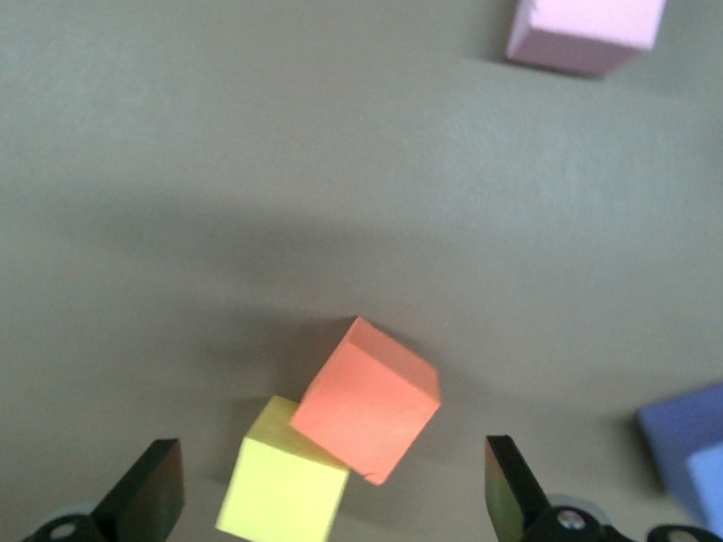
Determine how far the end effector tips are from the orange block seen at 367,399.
11.4 cm
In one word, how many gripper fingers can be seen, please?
Two
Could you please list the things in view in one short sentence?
Orange, yellow, blue and pink blocks lie on a grey surface, with two dark gripper fingers at the bottom edge.
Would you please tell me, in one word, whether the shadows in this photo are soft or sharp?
Soft
